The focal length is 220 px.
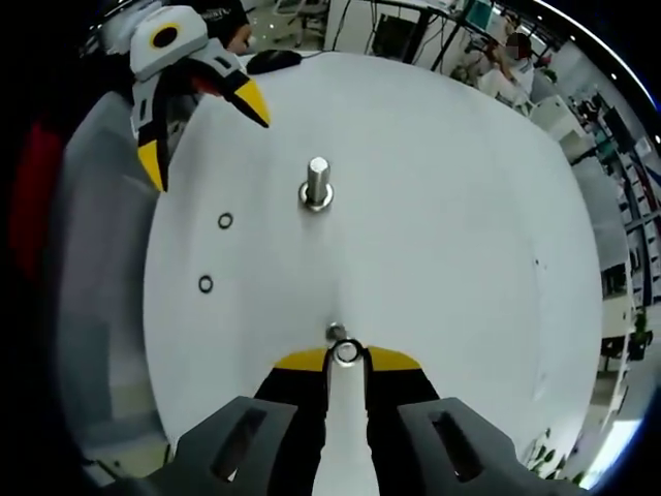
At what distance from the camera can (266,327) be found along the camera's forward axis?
199 millimetres

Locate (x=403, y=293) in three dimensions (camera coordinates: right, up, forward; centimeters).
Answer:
(7.0, -4.4, 22.4)

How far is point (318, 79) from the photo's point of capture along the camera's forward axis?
11.77 inches

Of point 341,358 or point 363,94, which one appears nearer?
point 341,358

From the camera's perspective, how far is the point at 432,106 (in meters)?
0.316

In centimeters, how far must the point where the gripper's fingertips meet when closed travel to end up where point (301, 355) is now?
4.2

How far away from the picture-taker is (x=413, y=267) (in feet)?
0.764

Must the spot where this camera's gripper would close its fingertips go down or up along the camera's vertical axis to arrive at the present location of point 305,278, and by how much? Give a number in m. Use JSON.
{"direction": "up", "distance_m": 0.036}

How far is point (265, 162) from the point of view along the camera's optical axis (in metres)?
0.242

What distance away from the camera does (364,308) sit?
0.215m

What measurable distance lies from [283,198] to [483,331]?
29.7 centimetres

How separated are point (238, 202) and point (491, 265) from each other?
33.4 centimetres

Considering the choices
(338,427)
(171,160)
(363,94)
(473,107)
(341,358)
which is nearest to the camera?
(341,358)

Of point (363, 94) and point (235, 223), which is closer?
point (235, 223)

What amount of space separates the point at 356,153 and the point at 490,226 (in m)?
0.218

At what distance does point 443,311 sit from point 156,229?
0.362 meters

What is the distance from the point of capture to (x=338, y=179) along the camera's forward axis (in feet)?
0.812

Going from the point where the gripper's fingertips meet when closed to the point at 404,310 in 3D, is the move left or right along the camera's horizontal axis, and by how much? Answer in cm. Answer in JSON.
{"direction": "right", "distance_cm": 6.7}

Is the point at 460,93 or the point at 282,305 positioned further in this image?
the point at 460,93

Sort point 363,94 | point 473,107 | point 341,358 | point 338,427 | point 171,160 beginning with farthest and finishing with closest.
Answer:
point 473,107 > point 363,94 > point 171,160 > point 338,427 > point 341,358

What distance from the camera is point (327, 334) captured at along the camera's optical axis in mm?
204

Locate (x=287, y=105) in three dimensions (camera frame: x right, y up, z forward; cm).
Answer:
(-7.5, 22.3, 27.2)

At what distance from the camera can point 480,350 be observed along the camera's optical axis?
0.717 feet

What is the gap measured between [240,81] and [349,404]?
0.329 metres

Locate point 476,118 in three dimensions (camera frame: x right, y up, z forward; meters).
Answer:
(0.300, 0.291, 0.336)

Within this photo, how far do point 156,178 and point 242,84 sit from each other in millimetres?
110

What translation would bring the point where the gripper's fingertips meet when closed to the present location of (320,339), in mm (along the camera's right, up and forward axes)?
(-20, -23, 77)
